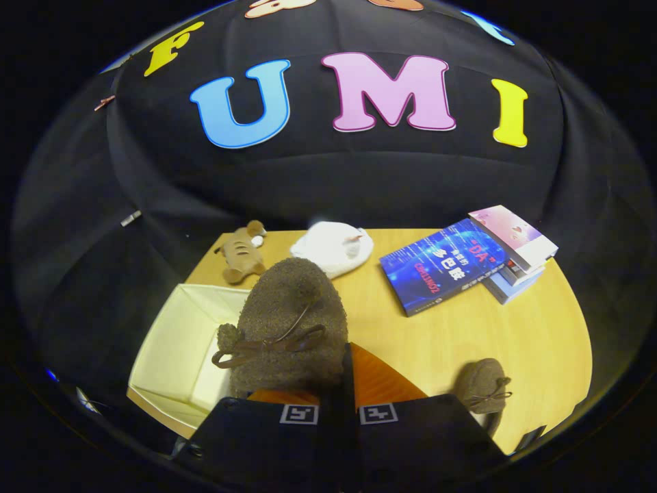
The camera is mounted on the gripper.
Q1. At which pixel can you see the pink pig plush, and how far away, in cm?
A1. not in the image

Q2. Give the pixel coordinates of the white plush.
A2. [333, 248]

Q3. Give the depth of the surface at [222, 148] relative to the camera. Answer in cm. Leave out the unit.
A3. 61.7

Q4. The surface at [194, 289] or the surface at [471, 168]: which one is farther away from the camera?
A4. surface at [471, 168]

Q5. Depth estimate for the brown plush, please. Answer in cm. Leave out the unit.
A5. 59.5

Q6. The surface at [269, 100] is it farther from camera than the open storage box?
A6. yes

